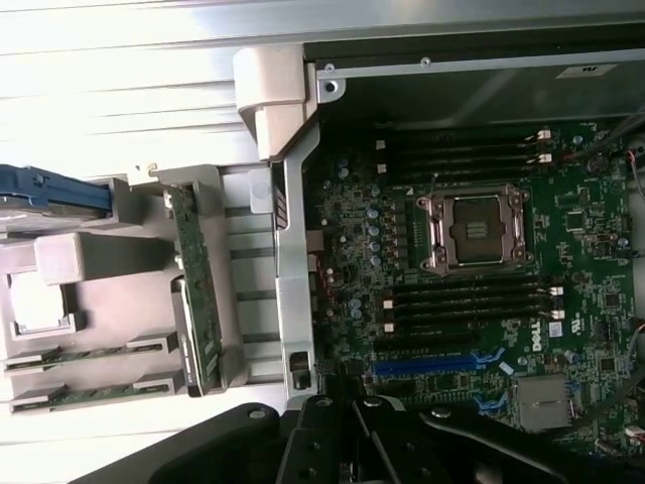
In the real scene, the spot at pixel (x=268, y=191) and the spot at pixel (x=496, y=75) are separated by 6 inches, point to point.
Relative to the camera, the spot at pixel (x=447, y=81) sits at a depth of 9 inches.
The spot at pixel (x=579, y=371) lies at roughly 14 inches from the camera.
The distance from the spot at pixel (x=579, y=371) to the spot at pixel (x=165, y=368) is 15 inches.
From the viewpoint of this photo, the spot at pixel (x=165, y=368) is 14 inches away.
